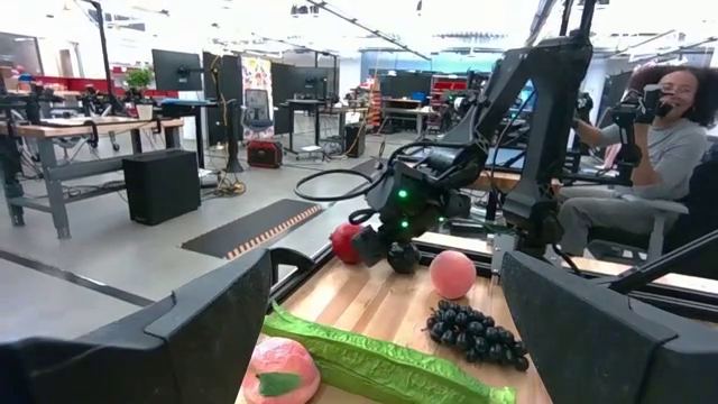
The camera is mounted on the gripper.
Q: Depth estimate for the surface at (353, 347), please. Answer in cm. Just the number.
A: 39.8
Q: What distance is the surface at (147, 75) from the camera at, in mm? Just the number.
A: 3643
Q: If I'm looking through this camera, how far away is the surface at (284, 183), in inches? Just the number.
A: 181.8
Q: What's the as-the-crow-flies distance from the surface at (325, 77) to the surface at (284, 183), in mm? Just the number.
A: 2021
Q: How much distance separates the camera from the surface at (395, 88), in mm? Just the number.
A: 5623
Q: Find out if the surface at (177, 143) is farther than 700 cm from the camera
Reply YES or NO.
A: NO
